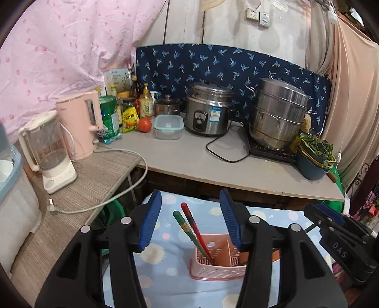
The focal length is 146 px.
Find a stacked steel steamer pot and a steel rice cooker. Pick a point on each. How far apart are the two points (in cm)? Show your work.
Stacked steel steamer pot: pixel (277, 113), depth ≈ 53.5 cm
Steel rice cooker: pixel (208, 111), depth ≈ 68.0 cm
Difference in the image plane ≈ 29.0 cm
Depth difference = 68.0 − 53.5 = 14.5 cm
Total distance = √(difference in the image plane² + depth difference²) = √(29.0² + 14.5²) = 32.4 cm
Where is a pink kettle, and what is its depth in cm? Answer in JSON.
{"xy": [79, 125], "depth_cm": 41.3}
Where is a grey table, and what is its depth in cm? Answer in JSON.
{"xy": [189, 156], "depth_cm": 60.8}
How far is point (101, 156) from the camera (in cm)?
49.9
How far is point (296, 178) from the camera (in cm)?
54.1
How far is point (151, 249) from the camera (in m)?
0.307
